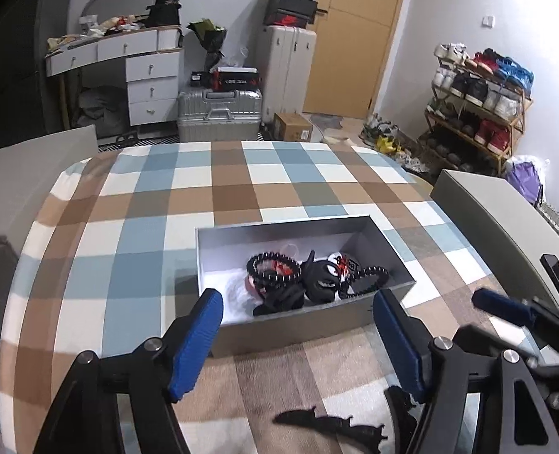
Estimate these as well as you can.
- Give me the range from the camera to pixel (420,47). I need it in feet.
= 5.0
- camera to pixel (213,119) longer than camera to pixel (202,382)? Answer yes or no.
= Yes.
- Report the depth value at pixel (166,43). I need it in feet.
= 3.7
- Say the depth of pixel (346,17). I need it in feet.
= 5.1
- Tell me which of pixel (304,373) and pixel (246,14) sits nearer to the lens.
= pixel (304,373)
